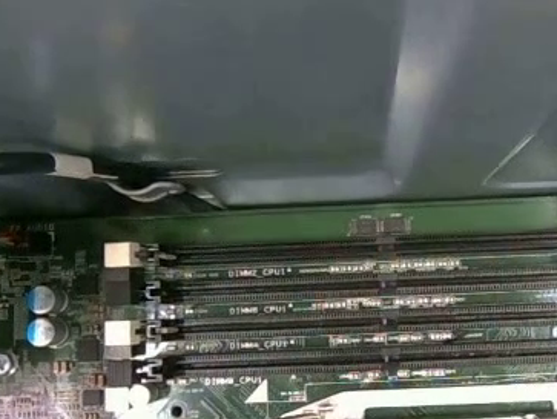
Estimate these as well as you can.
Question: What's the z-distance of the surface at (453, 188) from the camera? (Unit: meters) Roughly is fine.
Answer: ~0.16 meters

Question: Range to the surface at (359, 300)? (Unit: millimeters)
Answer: ~169 millimeters

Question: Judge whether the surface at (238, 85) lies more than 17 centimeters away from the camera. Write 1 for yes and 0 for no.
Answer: 0

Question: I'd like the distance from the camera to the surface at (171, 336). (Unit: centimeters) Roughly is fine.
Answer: ~17 centimeters

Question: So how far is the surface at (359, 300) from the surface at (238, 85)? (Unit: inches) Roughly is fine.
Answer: ~3 inches

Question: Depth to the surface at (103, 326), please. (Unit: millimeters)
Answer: ~178 millimeters

